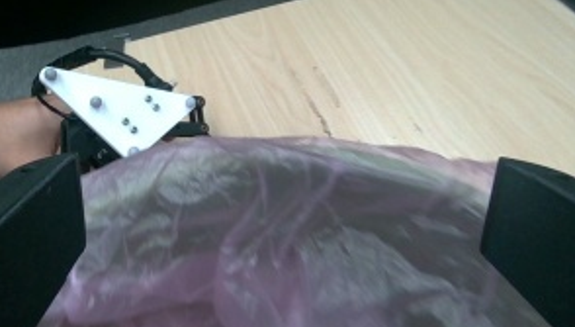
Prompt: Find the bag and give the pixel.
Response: <296, 235>

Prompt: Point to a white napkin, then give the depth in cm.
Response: I can't spot any white napkin.

